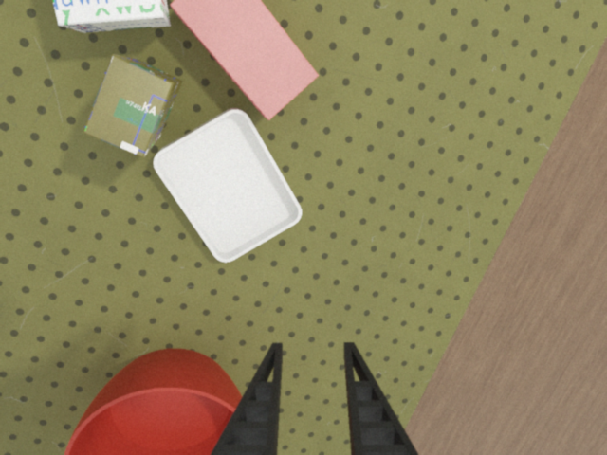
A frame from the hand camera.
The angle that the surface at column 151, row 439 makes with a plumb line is 90 deg.
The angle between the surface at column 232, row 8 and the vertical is 90 deg.
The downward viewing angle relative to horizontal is 69 deg.
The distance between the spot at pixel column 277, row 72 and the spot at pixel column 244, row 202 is 10.2 cm.
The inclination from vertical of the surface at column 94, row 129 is 89 deg.
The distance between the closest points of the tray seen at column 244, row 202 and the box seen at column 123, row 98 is 0.7 cm.
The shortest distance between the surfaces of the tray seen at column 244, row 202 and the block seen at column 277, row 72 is 0.8 cm.
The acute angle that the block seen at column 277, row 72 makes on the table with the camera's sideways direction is 50 deg.
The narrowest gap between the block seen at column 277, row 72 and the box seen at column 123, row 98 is 2.6 cm.
